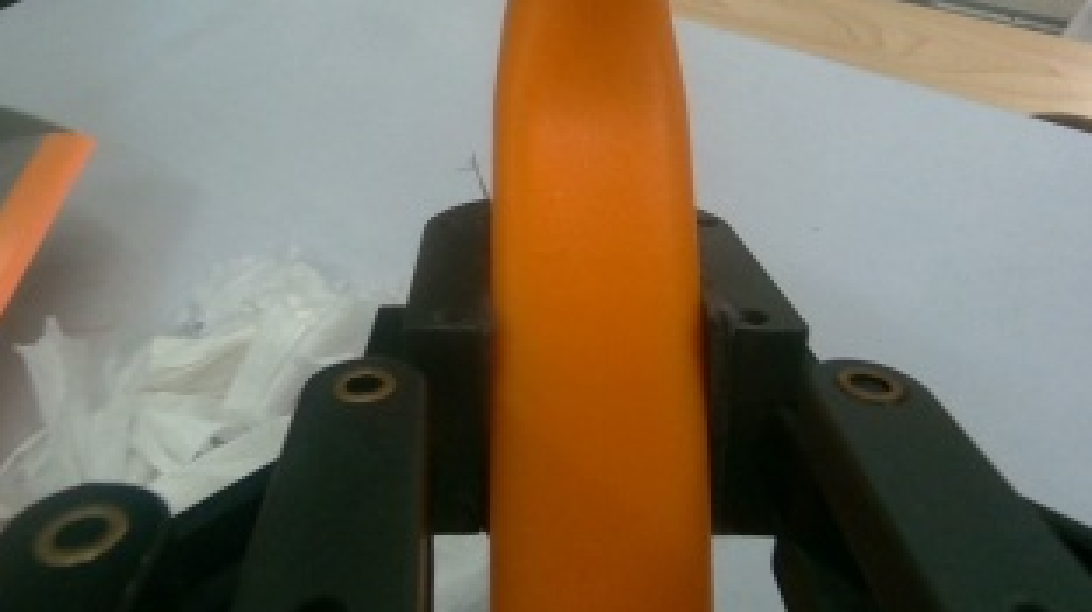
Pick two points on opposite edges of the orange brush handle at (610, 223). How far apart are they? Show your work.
Actual size ≈ 2.2 cm
Endpoints: (495, 223), (694, 223)
Size in pixels = 694 - 495 = 199 px
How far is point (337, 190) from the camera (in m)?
0.31
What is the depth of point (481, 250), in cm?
9.4
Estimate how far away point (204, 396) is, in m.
0.21
